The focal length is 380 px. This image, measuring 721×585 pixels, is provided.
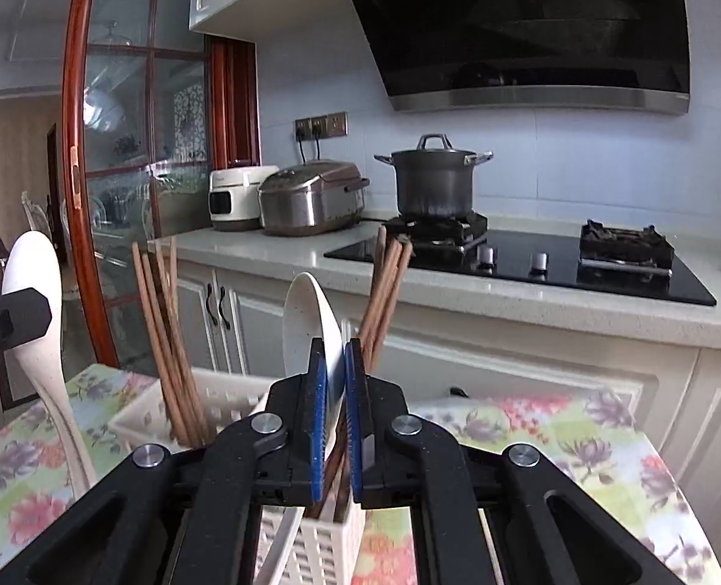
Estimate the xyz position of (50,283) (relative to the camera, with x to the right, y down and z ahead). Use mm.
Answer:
(-122, -1, 111)

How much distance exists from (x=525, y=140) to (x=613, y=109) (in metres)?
0.298

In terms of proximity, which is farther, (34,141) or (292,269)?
(34,141)

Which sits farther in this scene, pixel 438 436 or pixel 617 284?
pixel 617 284

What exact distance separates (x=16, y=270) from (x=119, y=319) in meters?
1.448

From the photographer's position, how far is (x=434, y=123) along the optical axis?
1105 mm

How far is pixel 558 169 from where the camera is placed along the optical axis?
938mm

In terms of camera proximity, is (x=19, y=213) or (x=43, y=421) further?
(x=19, y=213)

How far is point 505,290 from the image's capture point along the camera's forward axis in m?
0.561

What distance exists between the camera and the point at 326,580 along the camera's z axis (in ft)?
0.664

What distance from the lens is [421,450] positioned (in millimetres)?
76

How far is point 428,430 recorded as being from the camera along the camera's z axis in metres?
0.082

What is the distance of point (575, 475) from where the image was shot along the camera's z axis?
303 millimetres

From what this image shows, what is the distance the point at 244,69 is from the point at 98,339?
51.88 inches

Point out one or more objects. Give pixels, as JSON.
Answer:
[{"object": "cream rice spoon", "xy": [301, 319]}]

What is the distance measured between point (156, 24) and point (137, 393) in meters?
1.507

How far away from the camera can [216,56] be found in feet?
4.421

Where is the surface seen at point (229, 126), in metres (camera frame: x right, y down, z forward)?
(-0.586, -0.740, 1.495)
